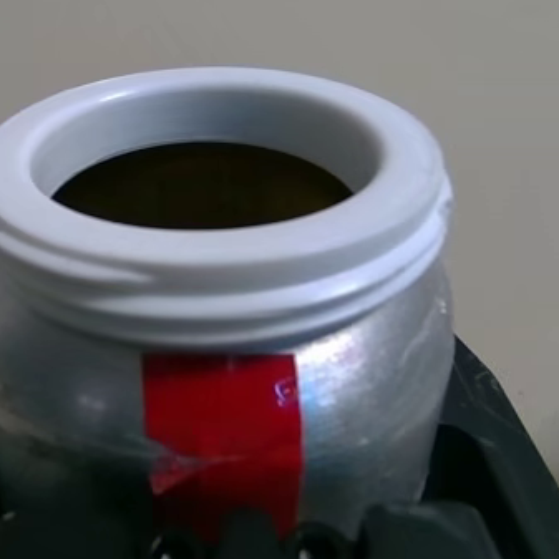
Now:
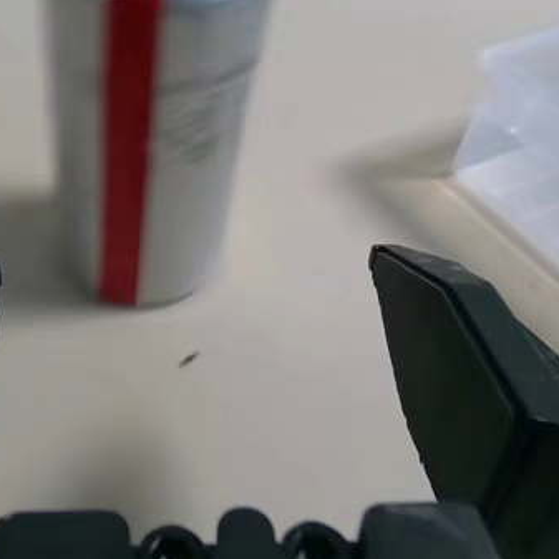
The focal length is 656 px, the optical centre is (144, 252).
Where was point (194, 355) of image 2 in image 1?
out of view
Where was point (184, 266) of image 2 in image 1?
out of view
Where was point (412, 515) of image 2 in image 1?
on the gripper
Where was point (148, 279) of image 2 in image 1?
out of view
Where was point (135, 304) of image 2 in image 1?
out of view
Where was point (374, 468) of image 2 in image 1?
out of view
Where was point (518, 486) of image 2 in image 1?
on the gripper
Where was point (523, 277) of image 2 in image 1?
out of view
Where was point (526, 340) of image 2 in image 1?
on the gripper
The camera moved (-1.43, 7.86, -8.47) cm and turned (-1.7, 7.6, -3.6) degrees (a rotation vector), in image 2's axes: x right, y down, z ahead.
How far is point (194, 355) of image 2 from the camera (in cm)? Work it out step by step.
Match in image 1: out of view, so can't triangulate
Depth ~ 18.1 cm
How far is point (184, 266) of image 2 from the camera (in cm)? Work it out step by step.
Match in image 1: out of view, so can't triangulate
Depth ~ 18.5 cm
